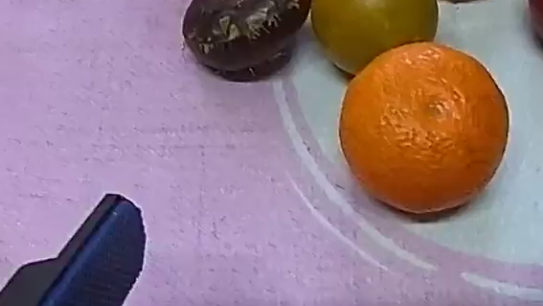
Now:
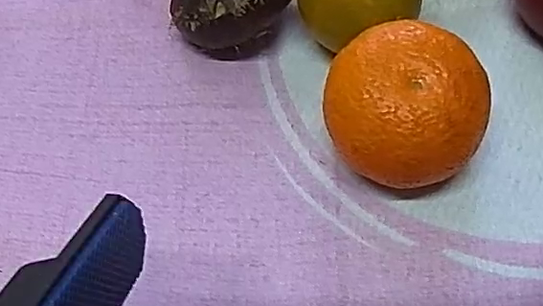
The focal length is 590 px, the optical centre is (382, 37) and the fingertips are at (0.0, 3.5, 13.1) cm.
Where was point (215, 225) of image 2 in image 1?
[233, 251]
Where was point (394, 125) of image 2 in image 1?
[412, 152]
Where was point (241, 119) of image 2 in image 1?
[258, 143]
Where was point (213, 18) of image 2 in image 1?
[226, 41]
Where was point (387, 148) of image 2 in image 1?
[406, 174]
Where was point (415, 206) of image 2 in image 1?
[433, 230]
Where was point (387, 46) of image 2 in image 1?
[405, 71]
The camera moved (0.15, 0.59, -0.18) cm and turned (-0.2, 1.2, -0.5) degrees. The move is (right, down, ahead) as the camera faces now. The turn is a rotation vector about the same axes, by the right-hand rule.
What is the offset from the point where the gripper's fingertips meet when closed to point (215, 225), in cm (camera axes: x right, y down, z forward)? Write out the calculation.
Same point in image 1: (233, 251)
Lens distortion: too large to triangulate
Estimated depth ≈ 15.0 cm
Right of the camera ≈ -4.5 cm
Down from the camera ≈ 5.1 cm
From the fingertips = (right, down, depth) − fingertips = (-4.5, 5.1, 15.0) − (0.0, 3.5, 13.1) = (-4.5, 1.6, 1.9) cm
If I closed now, would that point be between the fingertips? no
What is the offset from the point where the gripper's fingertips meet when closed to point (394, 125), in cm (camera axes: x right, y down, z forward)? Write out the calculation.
Same point in image 1: (412, 152)
Lens distortion: small
Corrected for the turn = (412, 152) rotated by (0.2, -1.2, 0.5) degrees = (399, 150)
Parallax in y = 150 − 125 = 25 px
Pixels from centre = 150 − 37 = 113 px
Depth = (focal length × move down − pixels from centre × move ahead) ÷ parallax = (590 × 0.59 − 113 × (-0.18)) ÷ 25 = (348.1 − (-20.34)) ÷ 25 = 368.44 ÷ 25 = 14.7 cm
Right of the camera = (x − centre x) × depth ÷ focal length = (394 − 382) × 14.7 ÷ 590 = 0.3 cm
Down from the camera = (y − centre y) × depth ÷ focal length = (125 − 37) × 14.7 ÷ 590 = 2.2 cm
From the fingertips = (right, down, depth) − fingertips = (0.3, 2.2, 14.7) − (0.0, 3.5, 13.1) = (0.3, -1.3, 1.6) cm
If I closed now, would that point be between the fingertips? no
